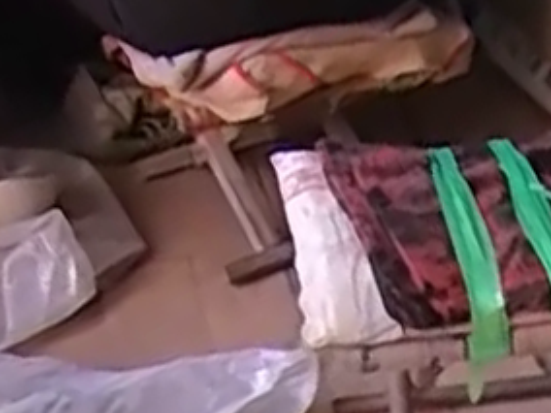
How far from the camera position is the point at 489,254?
992mm

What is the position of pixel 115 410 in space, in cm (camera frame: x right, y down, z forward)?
(-15.9, 20.2, 121.8)

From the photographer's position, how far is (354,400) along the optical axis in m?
1.307

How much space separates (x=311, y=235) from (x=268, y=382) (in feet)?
0.956

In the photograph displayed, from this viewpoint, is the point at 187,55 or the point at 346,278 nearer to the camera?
the point at 346,278

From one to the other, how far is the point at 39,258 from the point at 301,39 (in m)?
0.407

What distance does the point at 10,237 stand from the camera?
145.4cm

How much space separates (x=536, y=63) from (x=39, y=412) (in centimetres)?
99.3

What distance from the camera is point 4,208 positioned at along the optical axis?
4.978ft

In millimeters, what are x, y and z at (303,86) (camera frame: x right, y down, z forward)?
(34, -146, 1496)

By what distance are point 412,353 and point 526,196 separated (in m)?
0.195

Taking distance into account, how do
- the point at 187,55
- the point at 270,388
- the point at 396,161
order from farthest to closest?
the point at 187,55 → the point at 270,388 → the point at 396,161

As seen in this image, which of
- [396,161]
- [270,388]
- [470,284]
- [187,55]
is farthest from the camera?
[187,55]

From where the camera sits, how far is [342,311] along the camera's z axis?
0.972 meters

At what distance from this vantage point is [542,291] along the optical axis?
961mm

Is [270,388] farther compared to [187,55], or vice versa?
[187,55]

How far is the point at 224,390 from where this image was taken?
125.3 centimetres

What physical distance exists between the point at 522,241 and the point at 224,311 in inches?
23.45

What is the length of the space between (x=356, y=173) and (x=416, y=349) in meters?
0.191

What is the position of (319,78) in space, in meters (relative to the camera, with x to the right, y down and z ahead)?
(0.053, -0.155, 1.491)

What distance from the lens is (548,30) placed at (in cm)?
179.5

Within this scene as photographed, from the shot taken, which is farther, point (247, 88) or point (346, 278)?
point (247, 88)

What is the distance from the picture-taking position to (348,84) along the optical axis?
1537 millimetres
